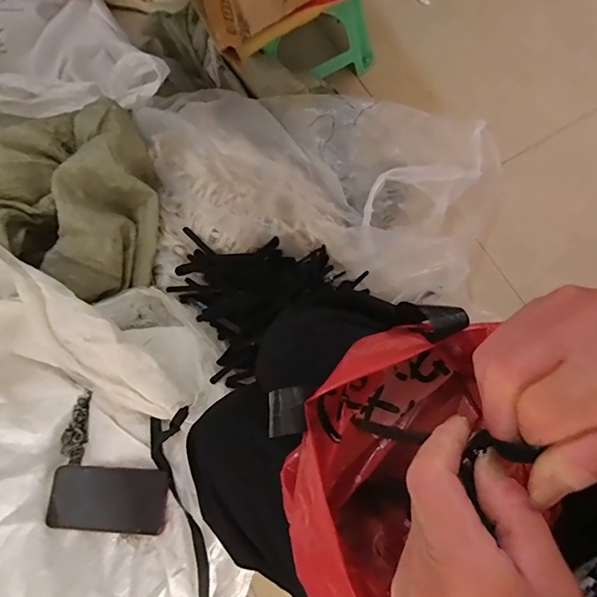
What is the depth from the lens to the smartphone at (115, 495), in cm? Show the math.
Edges: (49, 496), (166, 504)
Actual size across the line of sight ≈ 15.5 cm
Size in the image = √((166 − 49)² + (504 − 496)²) = 117 px
Focal length ≈ 440 px
Depth = focal length × actual size / size in the image = 440 × 15.5 / 117 = 58.3 cm
